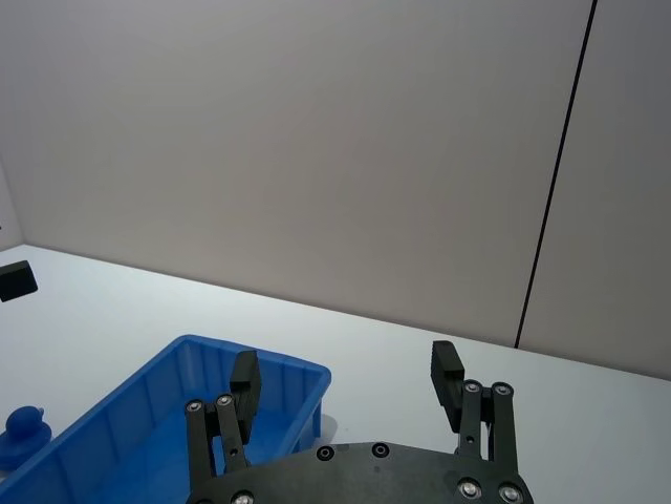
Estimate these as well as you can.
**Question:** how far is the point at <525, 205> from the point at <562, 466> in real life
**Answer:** 11.2 in

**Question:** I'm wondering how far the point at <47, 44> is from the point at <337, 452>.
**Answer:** 32.3 in

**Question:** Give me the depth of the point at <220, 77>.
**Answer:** 22.8 in

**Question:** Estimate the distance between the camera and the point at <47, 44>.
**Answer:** 26.1 in

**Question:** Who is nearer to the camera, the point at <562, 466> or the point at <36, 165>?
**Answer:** the point at <562, 466>

